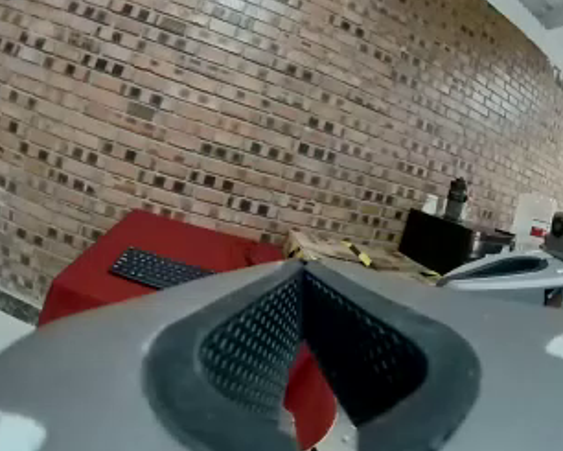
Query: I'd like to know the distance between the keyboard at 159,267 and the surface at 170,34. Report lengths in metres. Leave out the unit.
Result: 0.855
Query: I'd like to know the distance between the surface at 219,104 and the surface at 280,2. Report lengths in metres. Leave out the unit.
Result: 0.519
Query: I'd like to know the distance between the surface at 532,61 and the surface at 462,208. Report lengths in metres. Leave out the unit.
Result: 1.490
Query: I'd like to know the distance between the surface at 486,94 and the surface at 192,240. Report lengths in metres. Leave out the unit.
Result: 1.793
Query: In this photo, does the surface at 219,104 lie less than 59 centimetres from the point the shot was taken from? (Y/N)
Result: N
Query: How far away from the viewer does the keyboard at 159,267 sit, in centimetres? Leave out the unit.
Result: 70.7
